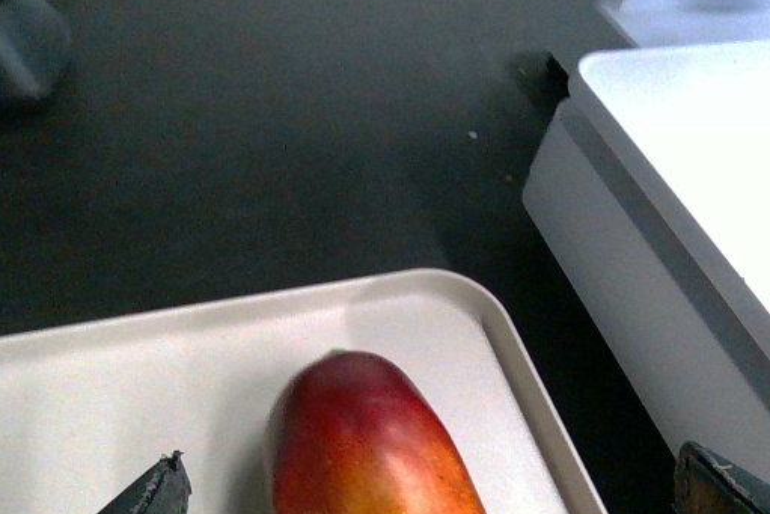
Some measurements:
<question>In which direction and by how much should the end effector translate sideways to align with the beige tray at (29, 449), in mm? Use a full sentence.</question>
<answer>The side-to-side move that centers the gripper on the beige tray at (29, 449) is 135 millimeters left.</answer>
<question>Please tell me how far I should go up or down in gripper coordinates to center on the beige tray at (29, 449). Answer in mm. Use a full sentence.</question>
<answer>The gripper's vertical error to the beige tray at (29, 449), expressed in its own frame, is 81 millimeters down.</answer>
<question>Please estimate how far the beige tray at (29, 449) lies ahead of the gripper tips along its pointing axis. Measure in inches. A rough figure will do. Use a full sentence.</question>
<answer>The approach-axis offset between the TCP and the beige tray at (29, 449) is 4 inches.</answer>
